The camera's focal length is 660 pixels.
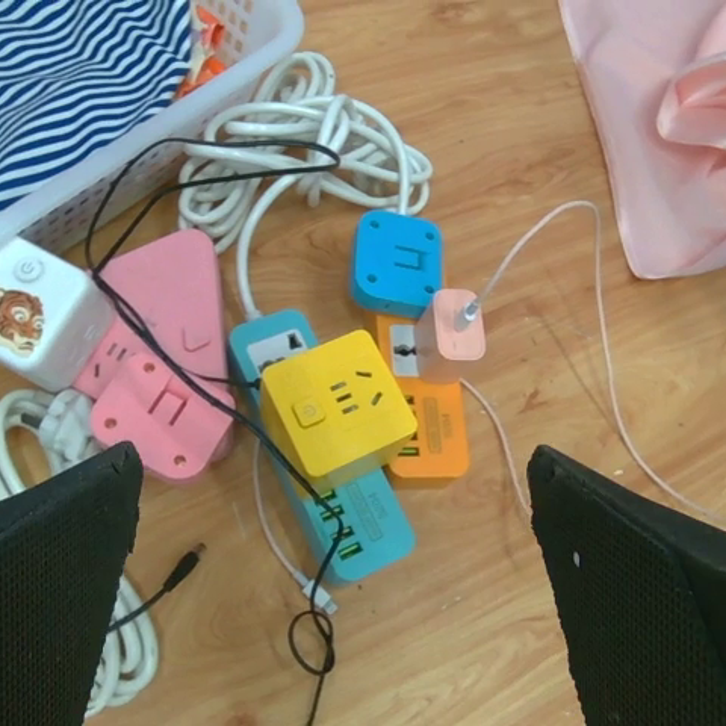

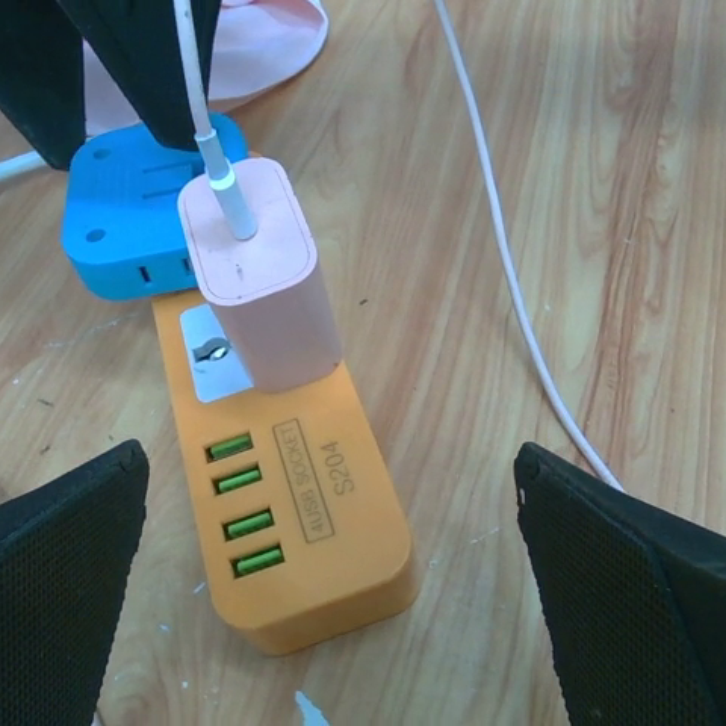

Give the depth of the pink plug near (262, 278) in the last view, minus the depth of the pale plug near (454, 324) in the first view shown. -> -21.7 cm
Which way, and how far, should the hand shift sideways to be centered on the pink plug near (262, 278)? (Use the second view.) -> 1.5 cm left
